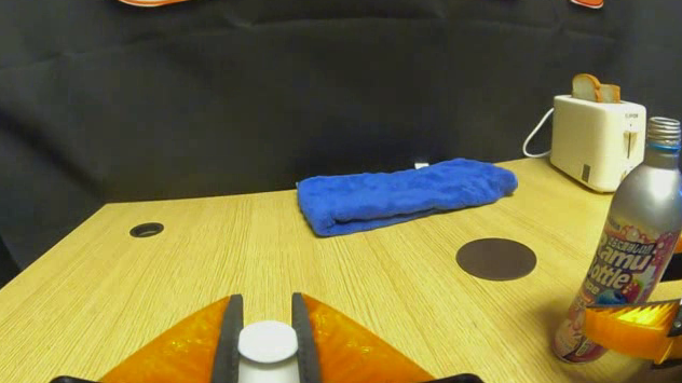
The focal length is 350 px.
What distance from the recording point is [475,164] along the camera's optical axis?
0.58 m

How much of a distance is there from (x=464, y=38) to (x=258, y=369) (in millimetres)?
616

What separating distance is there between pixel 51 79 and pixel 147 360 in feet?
1.95

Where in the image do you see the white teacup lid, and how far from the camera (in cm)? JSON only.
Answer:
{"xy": [269, 369], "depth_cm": 10.2}

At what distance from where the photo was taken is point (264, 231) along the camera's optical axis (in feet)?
1.59

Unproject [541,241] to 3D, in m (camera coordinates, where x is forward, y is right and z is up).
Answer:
(0.390, 0.263, -0.078)

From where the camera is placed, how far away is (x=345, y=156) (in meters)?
0.61

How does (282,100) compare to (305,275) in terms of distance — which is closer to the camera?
(305,275)

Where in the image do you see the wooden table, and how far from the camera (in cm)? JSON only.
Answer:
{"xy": [172, 267], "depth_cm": 37.9}

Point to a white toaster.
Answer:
[596,139]

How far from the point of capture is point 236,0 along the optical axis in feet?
1.45

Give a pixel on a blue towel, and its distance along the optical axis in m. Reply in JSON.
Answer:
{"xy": [404, 193], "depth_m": 0.504}

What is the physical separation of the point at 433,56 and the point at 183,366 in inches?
23.36

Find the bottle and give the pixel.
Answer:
(636, 234)

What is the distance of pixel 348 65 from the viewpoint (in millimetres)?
530

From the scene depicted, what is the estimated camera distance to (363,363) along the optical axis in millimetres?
100

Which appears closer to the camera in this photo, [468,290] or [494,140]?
[468,290]

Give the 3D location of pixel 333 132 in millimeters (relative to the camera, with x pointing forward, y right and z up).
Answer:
(586, -10, 115)

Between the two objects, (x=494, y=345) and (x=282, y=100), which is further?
(x=282, y=100)

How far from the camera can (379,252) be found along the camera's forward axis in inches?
16.29

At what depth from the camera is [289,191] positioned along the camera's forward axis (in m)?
0.62

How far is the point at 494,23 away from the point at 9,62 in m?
0.88

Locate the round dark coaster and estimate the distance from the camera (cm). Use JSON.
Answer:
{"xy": [495, 258], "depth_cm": 37.0}
